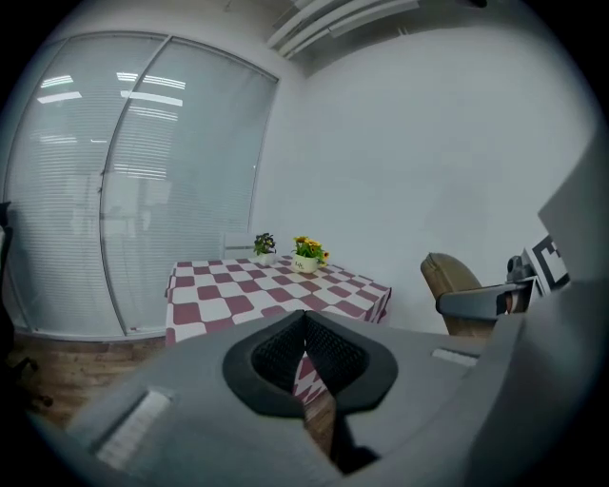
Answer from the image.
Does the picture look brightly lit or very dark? Fairly brightly lit
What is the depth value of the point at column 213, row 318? 279 mm
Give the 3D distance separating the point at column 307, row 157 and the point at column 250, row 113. 644 mm
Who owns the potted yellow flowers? Can't tell from the photo
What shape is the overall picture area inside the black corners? Roughly circular
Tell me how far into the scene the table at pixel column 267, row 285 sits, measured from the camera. 490 mm
